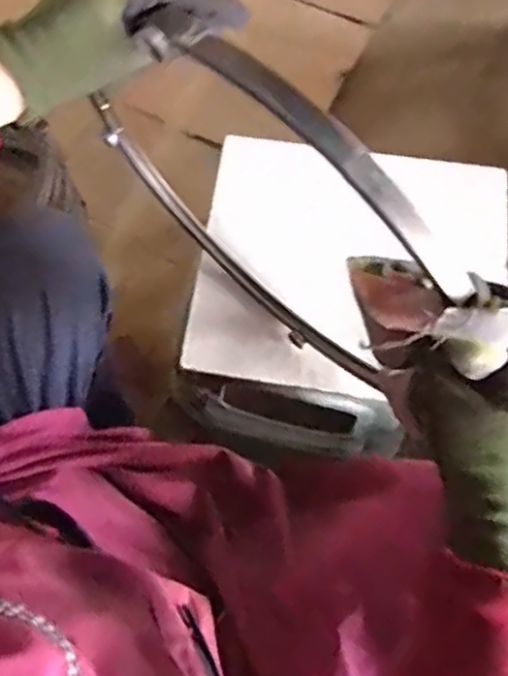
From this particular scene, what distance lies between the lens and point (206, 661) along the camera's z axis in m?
0.420

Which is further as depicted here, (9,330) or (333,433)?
(333,433)

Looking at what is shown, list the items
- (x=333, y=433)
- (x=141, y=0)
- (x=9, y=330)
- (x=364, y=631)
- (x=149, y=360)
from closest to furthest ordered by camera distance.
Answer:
(x=141, y=0), (x=364, y=631), (x=9, y=330), (x=333, y=433), (x=149, y=360)

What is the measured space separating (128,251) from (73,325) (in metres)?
0.477

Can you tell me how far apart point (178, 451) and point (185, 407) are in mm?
348

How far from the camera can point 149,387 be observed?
949 mm

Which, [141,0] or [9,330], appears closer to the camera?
[141,0]

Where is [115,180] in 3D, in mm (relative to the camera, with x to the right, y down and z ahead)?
(-246, -281, 1083)

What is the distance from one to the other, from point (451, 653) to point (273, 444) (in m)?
0.534

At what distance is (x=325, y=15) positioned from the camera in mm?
1122

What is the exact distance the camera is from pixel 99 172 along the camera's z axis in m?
1.065

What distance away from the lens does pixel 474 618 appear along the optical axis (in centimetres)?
31.7

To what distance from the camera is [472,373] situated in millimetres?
331

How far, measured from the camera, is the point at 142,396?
0.945 metres

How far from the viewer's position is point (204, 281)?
0.680 metres

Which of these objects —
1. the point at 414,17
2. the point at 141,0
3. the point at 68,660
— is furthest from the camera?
the point at 414,17

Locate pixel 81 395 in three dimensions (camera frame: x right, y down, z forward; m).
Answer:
(-0.151, 0.047, 0.563)

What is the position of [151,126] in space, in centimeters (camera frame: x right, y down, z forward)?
(-18.0, -37.3, 106.2)

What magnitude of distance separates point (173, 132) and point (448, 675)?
0.928m

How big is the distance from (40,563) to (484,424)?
0.779ft

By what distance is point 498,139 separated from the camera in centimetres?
102.9

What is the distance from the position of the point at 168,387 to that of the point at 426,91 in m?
0.681

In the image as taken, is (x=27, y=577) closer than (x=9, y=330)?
Yes
